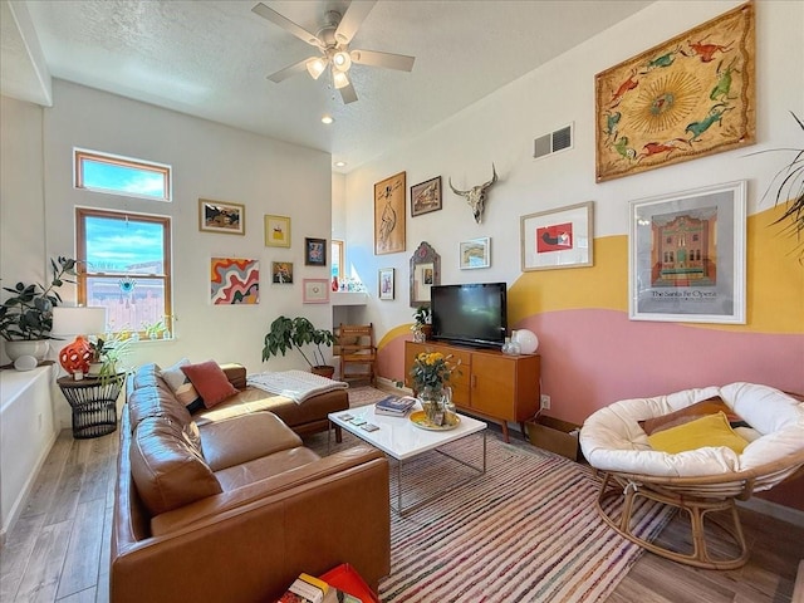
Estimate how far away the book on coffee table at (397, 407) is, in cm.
268.4
